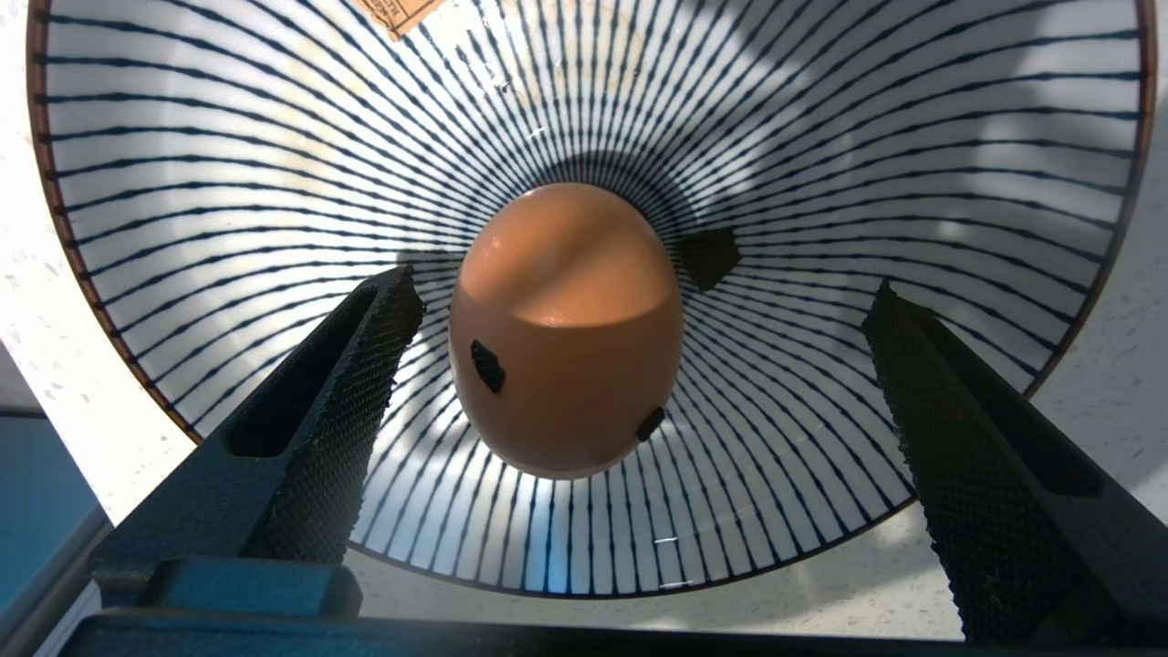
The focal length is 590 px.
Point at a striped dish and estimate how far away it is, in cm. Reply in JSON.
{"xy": [182, 138], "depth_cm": 10.8}
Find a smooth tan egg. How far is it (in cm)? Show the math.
Position in the image: (566, 331)
Edges: (565, 183), (565, 479)
Apparent span = 479 - 183 = 296 px
True span ≈ 5.2 cm
Distance from the camera = focal length * true span / apparent span = 590 * 5.2 / 296 = 10.4 cm
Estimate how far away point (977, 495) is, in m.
0.082
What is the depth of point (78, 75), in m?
0.090
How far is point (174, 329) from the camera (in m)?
0.120
